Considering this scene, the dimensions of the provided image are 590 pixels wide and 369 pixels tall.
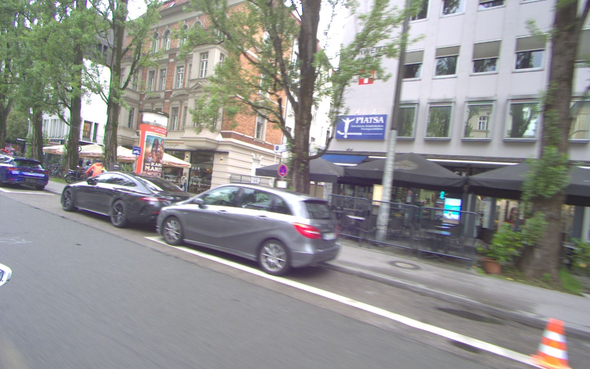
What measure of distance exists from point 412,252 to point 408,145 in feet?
28.0

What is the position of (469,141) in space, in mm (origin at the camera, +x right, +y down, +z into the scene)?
(8423, -2386, 14725)

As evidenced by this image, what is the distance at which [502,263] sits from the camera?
8.76 metres

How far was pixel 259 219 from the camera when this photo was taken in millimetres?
5668

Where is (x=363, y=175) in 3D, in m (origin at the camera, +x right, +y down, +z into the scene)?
(2.37, -0.60, 10.78)

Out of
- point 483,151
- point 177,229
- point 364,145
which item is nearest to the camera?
point 177,229

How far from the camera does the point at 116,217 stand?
26.1 ft

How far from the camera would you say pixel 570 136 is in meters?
7.39

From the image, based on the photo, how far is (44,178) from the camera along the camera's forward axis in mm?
13879

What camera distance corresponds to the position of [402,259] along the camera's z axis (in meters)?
8.09

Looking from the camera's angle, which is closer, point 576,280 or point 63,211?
point 576,280

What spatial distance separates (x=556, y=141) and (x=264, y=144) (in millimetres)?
21390

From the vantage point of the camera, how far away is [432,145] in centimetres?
1559

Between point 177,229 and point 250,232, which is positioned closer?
point 250,232

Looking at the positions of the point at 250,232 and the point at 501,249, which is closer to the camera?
the point at 250,232

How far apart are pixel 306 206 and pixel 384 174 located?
5572 mm

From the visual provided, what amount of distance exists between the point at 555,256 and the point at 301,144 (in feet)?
25.6

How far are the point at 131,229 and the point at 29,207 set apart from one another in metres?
3.96

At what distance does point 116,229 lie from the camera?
25.2ft

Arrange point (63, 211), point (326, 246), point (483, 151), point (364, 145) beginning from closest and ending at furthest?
point (326, 246) < point (63, 211) < point (483, 151) < point (364, 145)

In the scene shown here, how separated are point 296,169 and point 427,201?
13689 millimetres

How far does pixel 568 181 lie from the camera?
7.07 m

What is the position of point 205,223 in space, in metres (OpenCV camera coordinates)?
(-1.88, 0.60, 6.25)
